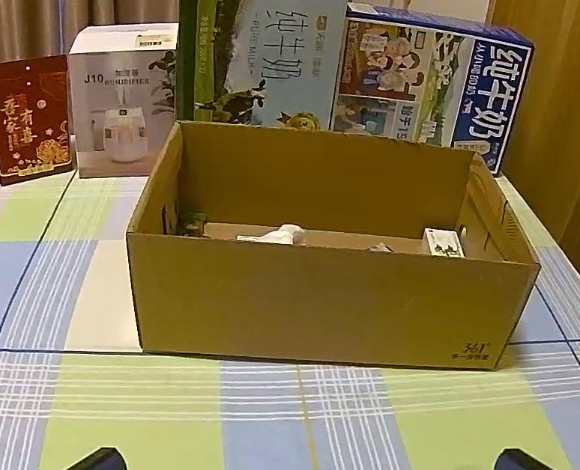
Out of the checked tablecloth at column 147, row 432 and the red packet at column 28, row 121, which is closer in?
The checked tablecloth.
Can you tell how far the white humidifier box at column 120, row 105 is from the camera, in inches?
26.6 inches.
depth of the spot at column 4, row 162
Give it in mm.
678 millimeters.
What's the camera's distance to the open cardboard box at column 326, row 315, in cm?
45.7 centimeters.
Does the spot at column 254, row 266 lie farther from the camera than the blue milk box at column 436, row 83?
No.
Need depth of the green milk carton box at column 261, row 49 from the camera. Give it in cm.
66.3 centimeters.
